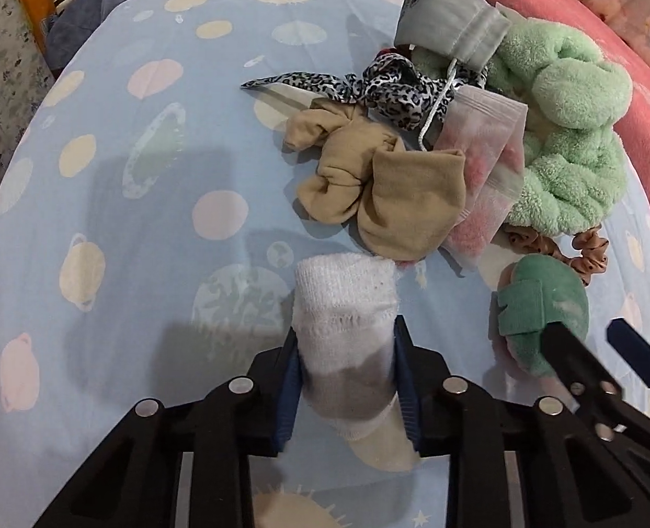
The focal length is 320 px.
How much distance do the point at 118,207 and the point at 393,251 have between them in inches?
6.14

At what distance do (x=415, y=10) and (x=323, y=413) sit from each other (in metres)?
0.23

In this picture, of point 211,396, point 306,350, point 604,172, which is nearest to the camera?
point 211,396

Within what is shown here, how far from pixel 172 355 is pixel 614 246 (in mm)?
343

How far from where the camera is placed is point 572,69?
114 millimetres

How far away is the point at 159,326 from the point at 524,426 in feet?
0.50

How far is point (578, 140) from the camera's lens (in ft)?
0.44

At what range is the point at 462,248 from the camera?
0.16 meters

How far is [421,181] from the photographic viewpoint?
0.13 m

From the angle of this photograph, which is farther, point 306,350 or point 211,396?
point 306,350

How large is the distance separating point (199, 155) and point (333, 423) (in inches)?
6.27

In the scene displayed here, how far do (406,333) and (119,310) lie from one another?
13.7cm

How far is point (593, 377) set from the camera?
8.9 centimetres

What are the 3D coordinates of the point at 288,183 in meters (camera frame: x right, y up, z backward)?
(-0.021, 0.045, -0.175)

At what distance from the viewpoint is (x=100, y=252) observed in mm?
147

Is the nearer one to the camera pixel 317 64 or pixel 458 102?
pixel 458 102

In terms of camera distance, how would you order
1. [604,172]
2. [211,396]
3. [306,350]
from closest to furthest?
[211,396] → [306,350] → [604,172]

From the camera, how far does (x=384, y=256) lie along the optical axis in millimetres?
161

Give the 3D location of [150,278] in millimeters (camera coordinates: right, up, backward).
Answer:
(-89, -9, -147)

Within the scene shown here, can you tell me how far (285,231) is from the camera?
16.6cm

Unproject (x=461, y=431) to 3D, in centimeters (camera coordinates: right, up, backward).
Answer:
(3.1, -4.0, -6.3)

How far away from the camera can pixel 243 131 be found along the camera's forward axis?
0.18 m
